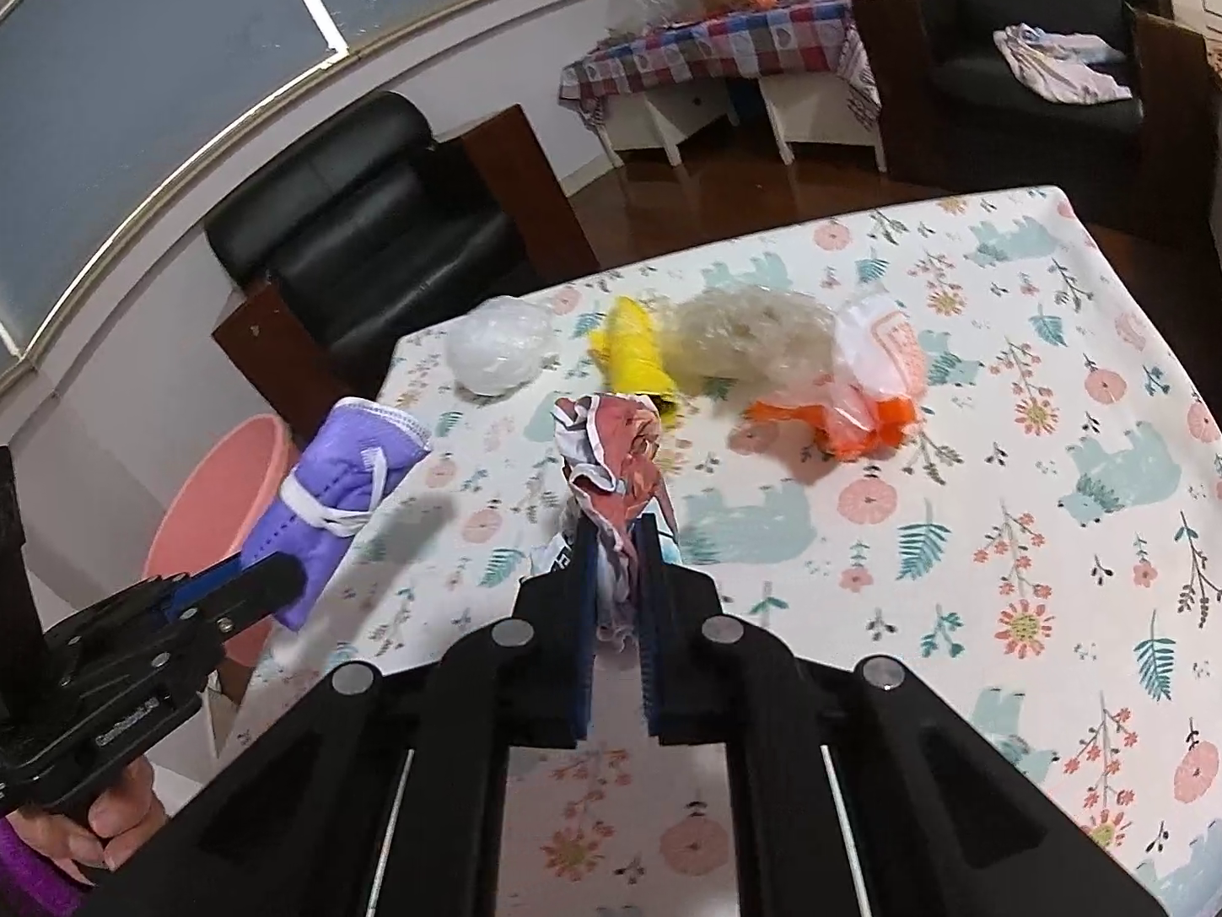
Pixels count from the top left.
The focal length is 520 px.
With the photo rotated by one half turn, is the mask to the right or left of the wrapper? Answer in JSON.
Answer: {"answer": "right"}
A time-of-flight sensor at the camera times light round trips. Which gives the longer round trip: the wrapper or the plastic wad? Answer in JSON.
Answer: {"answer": "the plastic wad"}
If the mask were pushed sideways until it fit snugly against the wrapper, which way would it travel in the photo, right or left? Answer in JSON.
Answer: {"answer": "right"}
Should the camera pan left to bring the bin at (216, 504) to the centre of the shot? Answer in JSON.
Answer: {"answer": "yes"}
